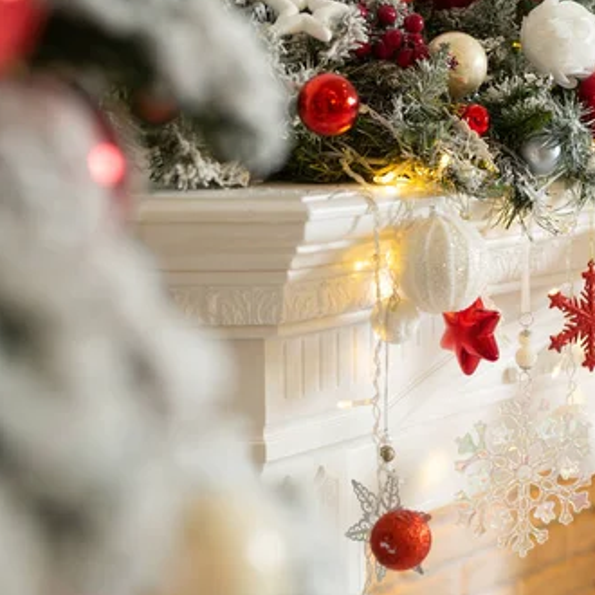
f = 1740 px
true width of the snowflake ornament at (521, 475) (m): 0.16
the glittered white bauble at (442, 264) width (m): 0.08
